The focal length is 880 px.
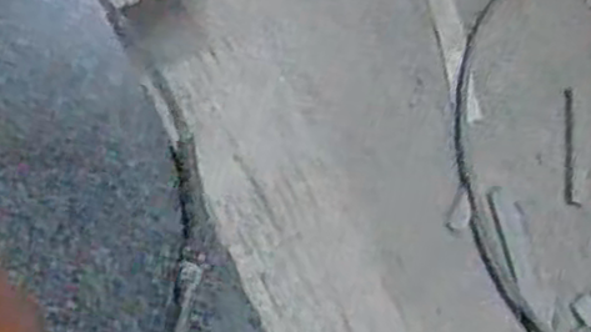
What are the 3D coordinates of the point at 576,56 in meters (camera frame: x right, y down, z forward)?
(0.258, -0.101, 0.830)

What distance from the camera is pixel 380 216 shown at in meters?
0.799

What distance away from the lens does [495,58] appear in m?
0.811

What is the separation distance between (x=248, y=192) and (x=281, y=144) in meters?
0.044

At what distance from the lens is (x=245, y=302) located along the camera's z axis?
2.045 feet

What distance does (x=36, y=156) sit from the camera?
57.4cm

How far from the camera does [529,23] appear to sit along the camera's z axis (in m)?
0.814

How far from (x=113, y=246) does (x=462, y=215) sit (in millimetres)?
363

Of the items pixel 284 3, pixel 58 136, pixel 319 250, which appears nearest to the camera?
pixel 58 136

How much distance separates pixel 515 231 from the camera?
836mm

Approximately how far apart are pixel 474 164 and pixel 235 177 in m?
0.284

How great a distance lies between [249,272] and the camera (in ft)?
2.068

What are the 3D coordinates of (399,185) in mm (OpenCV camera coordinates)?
(93, 17, 801)

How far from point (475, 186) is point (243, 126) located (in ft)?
0.949

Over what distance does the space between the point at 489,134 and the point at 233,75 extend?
302mm

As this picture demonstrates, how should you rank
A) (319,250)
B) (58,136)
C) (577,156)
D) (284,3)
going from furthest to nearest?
(577,156) → (284,3) → (319,250) → (58,136)

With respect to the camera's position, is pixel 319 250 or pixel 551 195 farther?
pixel 551 195

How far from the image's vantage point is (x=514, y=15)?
0.813 m

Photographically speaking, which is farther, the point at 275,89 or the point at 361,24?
the point at 361,24

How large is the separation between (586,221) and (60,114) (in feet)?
1.704

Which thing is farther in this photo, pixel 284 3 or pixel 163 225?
pixel 284 3

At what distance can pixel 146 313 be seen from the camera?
0.584 metres

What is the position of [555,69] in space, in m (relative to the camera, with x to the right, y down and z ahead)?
(0.238, -0.089, 0.828)
